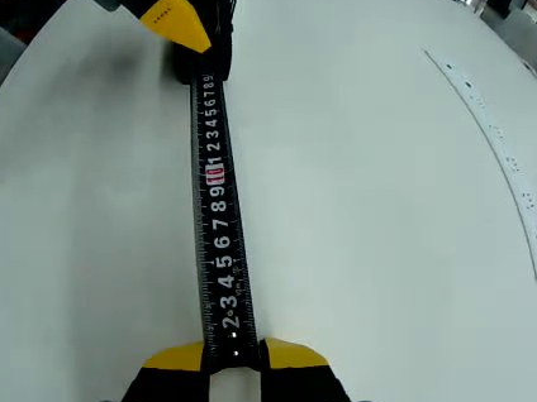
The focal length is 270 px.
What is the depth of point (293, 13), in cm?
24.9
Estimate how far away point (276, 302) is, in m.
0.135
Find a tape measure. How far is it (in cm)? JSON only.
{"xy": [226, 301], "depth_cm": 11.8}
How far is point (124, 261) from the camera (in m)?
0.144
